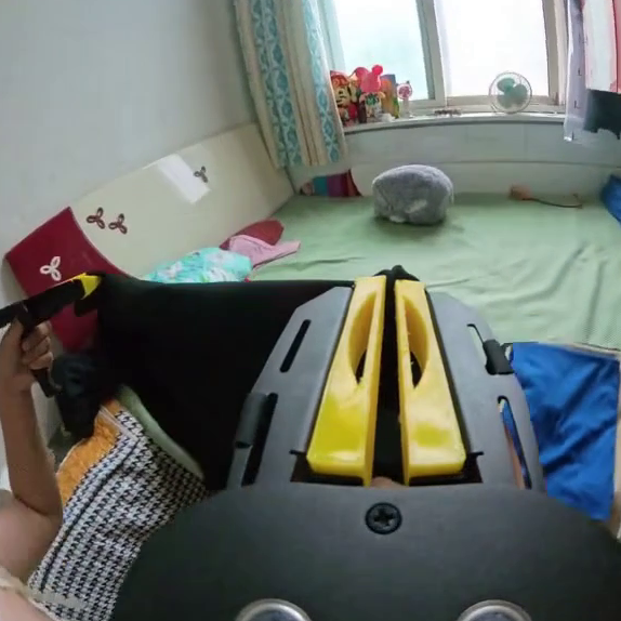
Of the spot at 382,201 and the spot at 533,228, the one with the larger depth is the spot at 382,201.
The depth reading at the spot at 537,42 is 829 mm.
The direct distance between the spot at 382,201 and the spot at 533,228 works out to 661 mm.
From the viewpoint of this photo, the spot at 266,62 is 1283 mm away.
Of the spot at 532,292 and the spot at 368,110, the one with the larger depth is the spot at 368,110.
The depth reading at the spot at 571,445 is 304 mm.
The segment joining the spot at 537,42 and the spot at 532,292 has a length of 1395 mm.
